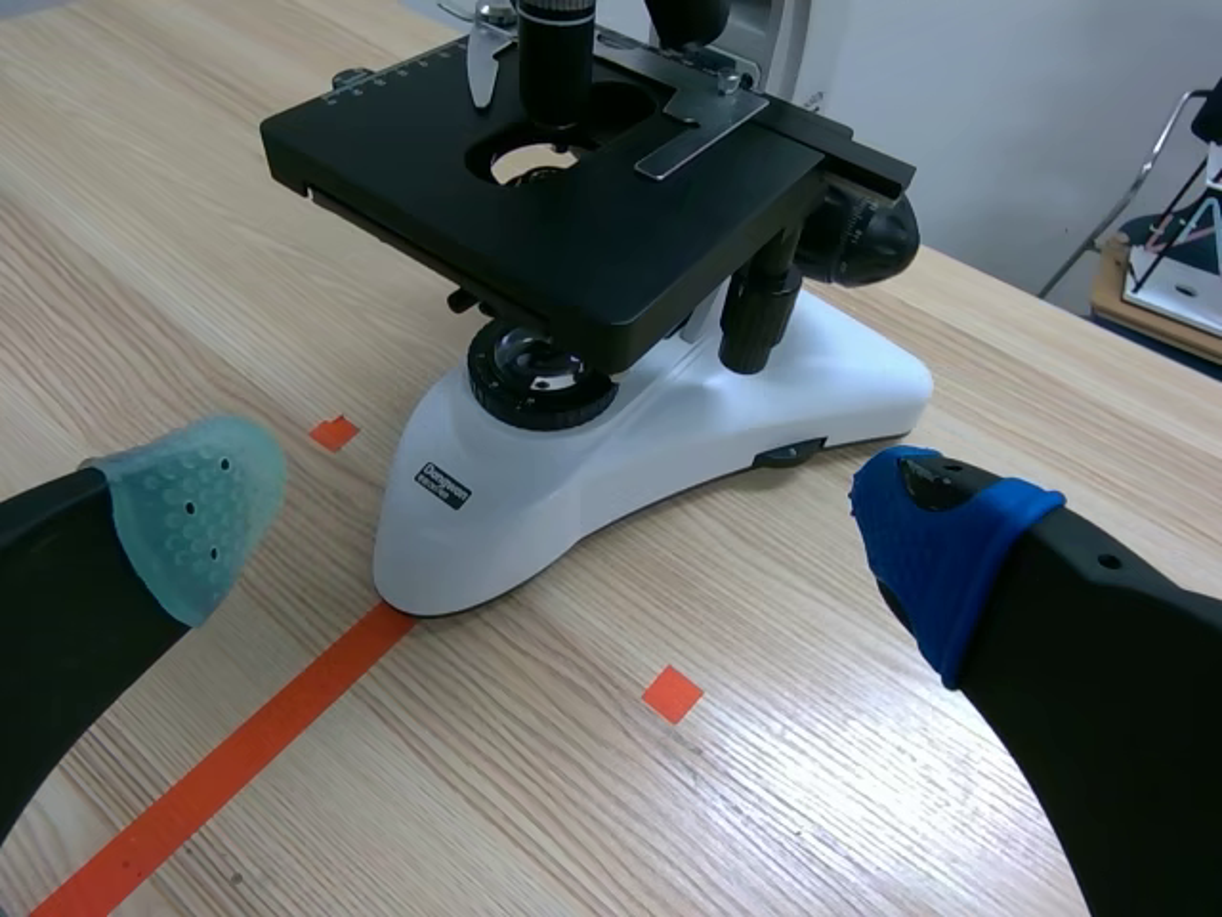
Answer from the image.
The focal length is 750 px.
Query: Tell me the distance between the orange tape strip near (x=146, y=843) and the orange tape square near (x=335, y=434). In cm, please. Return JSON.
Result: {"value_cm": 19.5}
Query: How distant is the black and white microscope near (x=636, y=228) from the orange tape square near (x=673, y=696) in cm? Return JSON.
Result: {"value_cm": 19.9}
